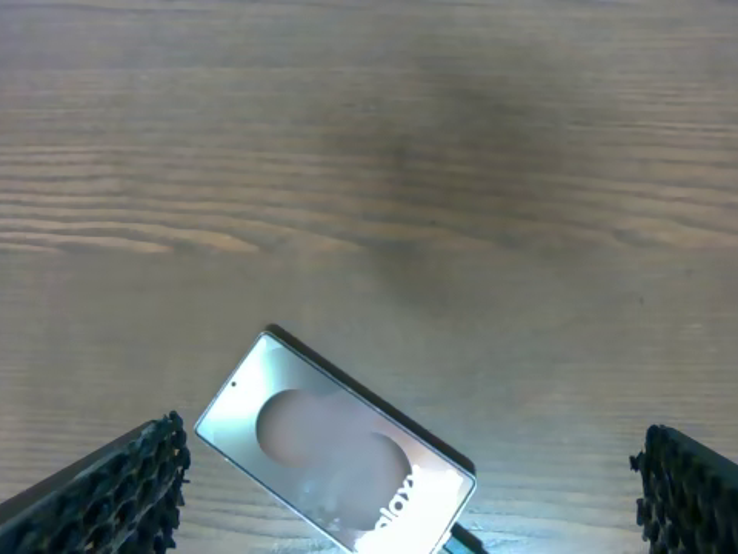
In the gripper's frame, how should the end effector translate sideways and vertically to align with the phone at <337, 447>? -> 5.2 centimeters left / 15.2 centimeters down.
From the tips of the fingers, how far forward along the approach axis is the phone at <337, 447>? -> 15.5 centimeters.
